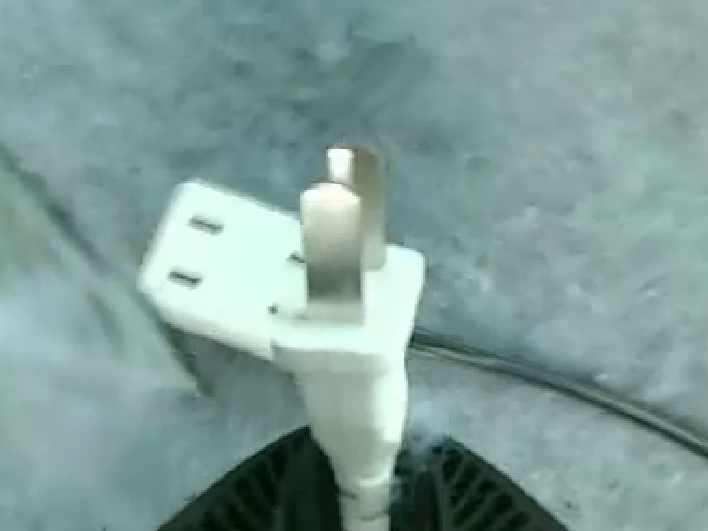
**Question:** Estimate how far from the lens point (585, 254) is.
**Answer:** 19.3 cm

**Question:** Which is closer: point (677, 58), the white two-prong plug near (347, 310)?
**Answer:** The white two-prong plug near (347, 310)

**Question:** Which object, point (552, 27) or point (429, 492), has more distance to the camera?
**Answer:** Point (552, 27)

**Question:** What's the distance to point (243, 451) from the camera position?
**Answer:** 18.5 cm

